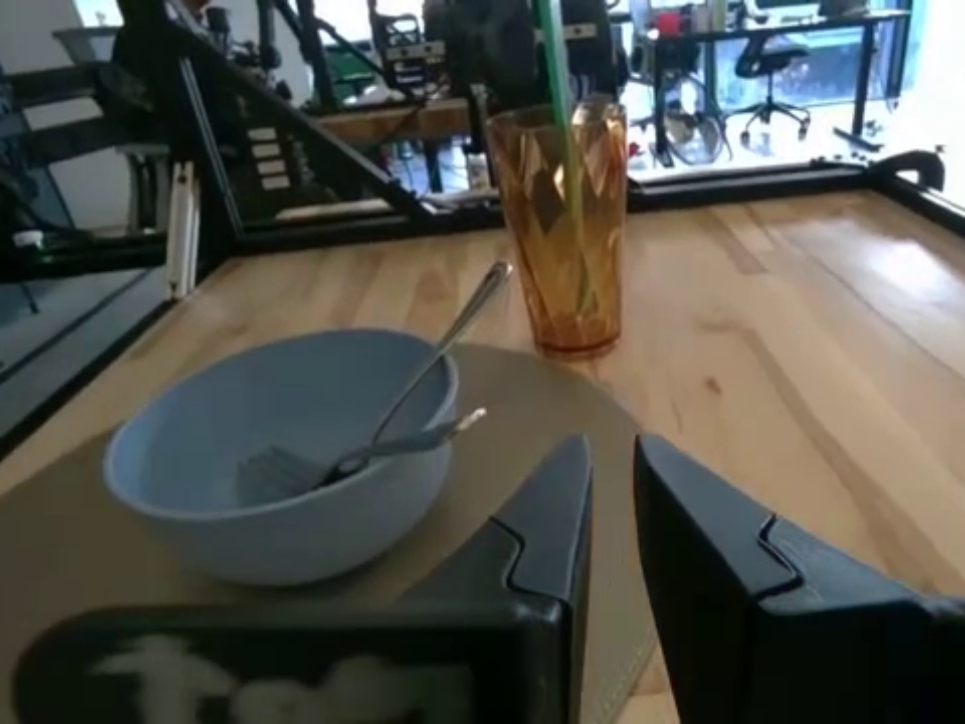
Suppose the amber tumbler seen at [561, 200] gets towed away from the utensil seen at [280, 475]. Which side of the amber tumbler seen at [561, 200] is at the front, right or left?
right
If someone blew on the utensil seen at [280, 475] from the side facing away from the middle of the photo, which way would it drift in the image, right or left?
right
